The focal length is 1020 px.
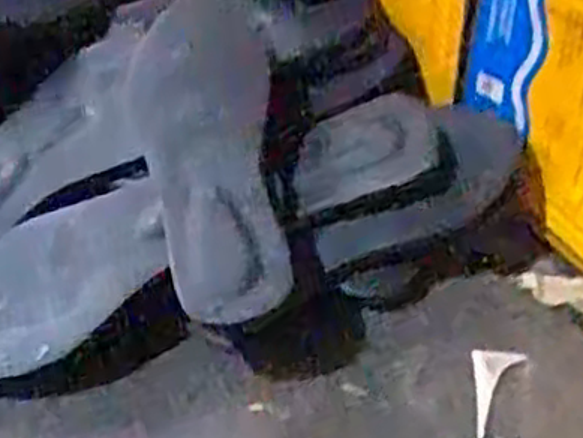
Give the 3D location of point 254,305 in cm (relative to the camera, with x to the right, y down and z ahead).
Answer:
(-2.3, 5.2, 62.0)

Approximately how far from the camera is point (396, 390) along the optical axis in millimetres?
661

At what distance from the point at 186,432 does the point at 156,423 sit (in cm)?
2.0

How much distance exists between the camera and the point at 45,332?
64.5cm

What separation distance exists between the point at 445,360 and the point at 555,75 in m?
0.19

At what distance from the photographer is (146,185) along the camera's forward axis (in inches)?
26.02

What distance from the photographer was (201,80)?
0.68m

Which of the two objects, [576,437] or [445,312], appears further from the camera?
[445,312]

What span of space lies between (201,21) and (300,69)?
74mm

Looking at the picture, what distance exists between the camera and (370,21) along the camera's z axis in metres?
0.72

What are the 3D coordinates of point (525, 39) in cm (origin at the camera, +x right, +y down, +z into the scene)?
(14.1, -10.8, 64.9)

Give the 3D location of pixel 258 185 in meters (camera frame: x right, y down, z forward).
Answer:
(-0.021, -0.021, 0.652)

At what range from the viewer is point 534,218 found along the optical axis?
2.294 ft

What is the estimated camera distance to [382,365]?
2.194 ft

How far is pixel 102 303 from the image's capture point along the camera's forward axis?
644 mm

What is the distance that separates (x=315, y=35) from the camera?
0.71 metres

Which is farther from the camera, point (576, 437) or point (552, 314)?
point (552, 314)

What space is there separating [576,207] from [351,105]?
161mm

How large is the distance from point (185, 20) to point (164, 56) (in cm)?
3.0

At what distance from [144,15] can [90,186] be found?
13.7 centimetres
